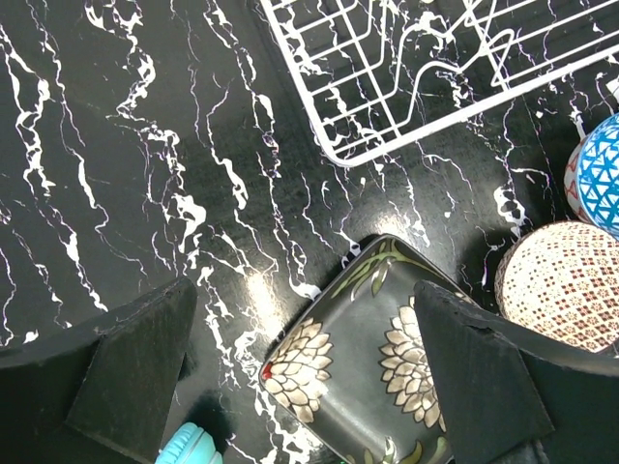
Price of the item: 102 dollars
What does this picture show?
It shows a gripper's view of a wire rack, a flower-patterned dish and some round patterned items on a dark marbled surface.

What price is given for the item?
102 dollars

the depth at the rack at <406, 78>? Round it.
15 inches

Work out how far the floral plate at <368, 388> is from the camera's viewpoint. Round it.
15 inches

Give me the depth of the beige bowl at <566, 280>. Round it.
12 inches

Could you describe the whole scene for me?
A black surface with white marble-like veins holds a white wire rack at the top and a dark rectangular dish with a flower design near the bottom. Two round patterned items, one blue and white and one beige with reddish marks, sit at the right, and part of a teal object shows at the bottom. Two dark gripper fingers reach in from the lower edge.

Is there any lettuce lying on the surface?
No, there is no lettuce in view.

